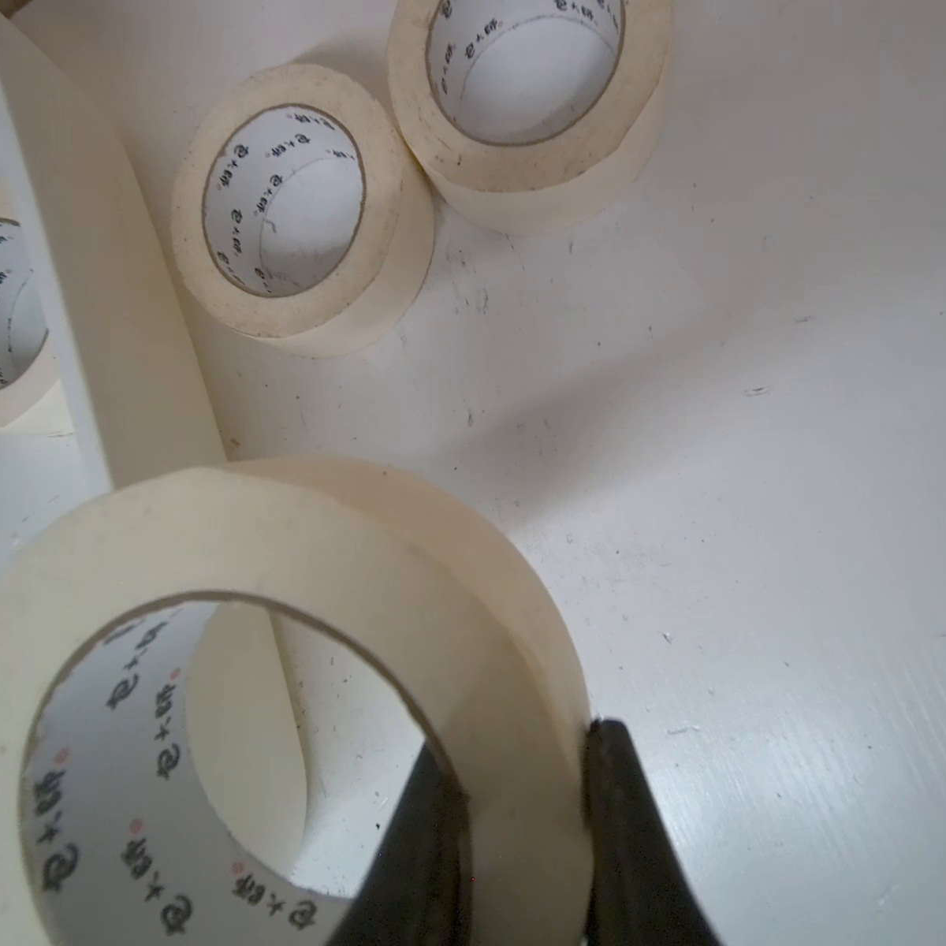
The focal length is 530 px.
Q1. Would you mind estimating how wide the roll seen at (304, 202) is? In cm, please.
A1. 11.9 cm.

